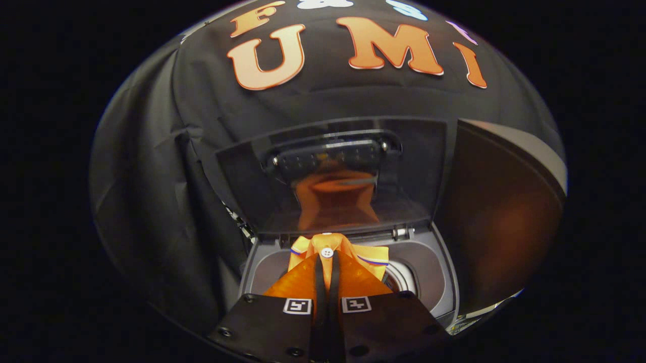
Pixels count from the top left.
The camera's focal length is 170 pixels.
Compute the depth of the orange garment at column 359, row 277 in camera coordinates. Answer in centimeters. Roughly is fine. 9 cm
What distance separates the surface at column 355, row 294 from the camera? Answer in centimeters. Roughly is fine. 8 cm
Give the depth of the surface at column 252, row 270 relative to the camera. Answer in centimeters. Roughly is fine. 22 cm
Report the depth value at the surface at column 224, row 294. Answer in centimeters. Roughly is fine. 57 cm
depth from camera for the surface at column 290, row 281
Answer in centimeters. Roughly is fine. 9 cm
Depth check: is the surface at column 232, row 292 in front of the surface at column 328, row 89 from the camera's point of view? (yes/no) No
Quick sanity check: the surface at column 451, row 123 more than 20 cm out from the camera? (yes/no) Yes
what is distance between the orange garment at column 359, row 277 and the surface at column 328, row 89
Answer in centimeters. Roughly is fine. 57 cm
